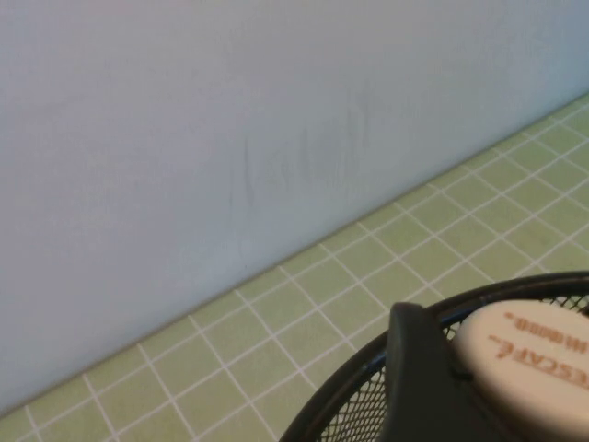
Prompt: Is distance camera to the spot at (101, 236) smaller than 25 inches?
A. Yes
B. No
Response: A

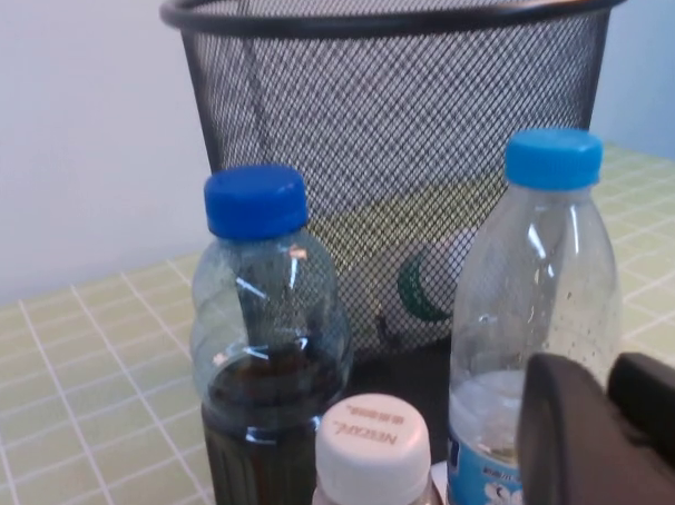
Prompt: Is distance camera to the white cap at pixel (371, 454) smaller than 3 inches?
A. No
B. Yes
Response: A

